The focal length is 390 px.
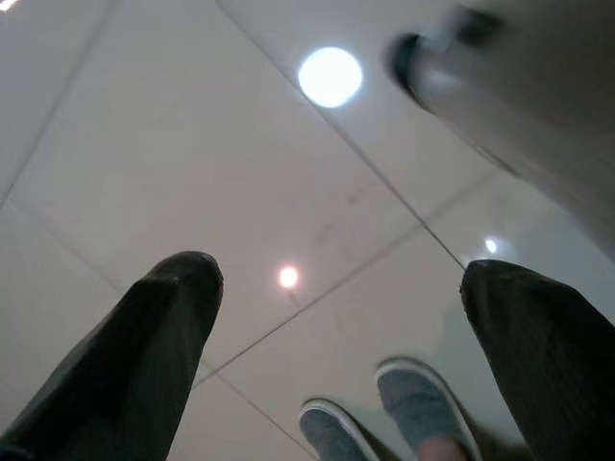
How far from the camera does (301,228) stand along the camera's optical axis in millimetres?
629

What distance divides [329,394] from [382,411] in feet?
0.338

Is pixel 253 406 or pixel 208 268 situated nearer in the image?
pixel 208 268

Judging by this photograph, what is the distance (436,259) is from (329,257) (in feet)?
0.549

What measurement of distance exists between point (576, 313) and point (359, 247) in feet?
1.813

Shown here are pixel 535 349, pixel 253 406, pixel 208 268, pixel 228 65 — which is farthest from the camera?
pixel 253 406

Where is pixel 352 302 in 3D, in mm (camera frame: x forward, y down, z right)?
(647, 118, 68)

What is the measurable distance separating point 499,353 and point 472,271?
21 millimetres

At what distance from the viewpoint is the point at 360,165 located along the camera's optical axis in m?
0.573

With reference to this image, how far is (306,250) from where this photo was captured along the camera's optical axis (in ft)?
2.103

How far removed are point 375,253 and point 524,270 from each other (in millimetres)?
534

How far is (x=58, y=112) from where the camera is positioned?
0.655 m

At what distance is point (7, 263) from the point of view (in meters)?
0.871

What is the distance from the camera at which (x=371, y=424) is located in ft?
2.432

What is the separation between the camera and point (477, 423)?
668mm

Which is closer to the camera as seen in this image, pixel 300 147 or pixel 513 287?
pixel 513 287

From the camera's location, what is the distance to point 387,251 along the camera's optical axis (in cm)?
60.9

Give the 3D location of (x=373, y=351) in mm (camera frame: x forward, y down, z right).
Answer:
(667, 208, 106)

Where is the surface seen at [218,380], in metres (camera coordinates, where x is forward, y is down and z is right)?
(0.794, 0.307, -0.189)

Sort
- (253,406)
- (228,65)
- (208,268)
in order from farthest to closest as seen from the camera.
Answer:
(253,406)
(228,65)
(208,268)

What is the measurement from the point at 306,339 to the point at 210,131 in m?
0.388

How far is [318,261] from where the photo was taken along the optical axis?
25.33 inches

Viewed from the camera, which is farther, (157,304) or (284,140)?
(284,140)
